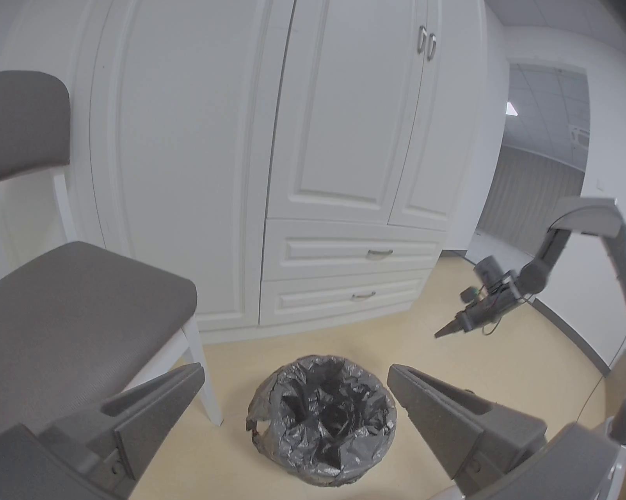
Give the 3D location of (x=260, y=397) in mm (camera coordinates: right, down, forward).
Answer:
(-87, 255, 288)

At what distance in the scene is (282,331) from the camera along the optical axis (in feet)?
2.27

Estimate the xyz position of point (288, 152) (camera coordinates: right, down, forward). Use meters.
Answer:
(-0.052, -0.221, 0.436)

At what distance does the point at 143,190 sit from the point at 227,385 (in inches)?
22.00

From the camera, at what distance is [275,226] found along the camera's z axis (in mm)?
501

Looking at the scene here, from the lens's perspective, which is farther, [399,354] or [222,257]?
[399,354]

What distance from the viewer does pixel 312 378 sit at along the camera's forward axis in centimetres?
36.4

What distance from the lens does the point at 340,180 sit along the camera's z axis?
517mm

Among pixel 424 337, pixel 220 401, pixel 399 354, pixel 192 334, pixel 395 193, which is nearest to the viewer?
pixel 192 334

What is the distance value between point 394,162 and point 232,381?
0.81 metres

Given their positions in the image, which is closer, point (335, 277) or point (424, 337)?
point (335, 277)

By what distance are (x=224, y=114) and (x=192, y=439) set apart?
750 millimetres

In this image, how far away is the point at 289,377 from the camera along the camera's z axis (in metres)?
0.33

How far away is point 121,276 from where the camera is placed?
195 mm

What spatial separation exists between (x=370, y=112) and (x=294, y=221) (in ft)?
1.14

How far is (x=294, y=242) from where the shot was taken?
1.783ft

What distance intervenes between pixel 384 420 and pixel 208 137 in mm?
635

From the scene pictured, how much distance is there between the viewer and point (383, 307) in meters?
0.87

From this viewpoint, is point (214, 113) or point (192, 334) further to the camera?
point (214, 113)

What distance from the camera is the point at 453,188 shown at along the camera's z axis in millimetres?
712

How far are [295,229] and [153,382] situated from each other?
48.5cm

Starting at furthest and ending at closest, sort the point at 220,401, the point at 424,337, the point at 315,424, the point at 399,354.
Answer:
the point at 424,337
the point at 399,354
the point at 220,401
the point at 315,424

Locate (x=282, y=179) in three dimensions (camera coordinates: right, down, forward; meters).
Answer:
(-0.069, -0.166, 0.457)
